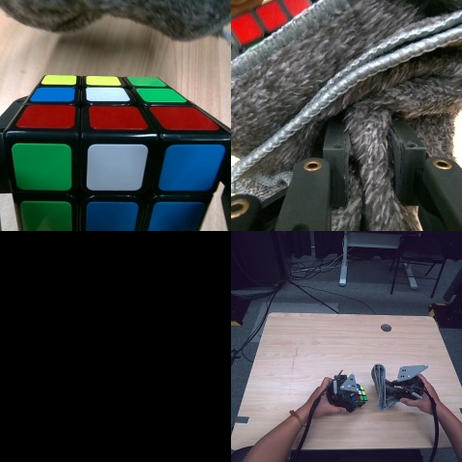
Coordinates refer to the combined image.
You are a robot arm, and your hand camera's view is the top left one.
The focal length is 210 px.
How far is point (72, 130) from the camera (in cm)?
6.3
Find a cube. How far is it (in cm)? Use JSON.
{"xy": [112, 144], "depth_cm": 6.2}
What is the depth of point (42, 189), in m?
0.068
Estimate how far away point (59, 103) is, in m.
0.079
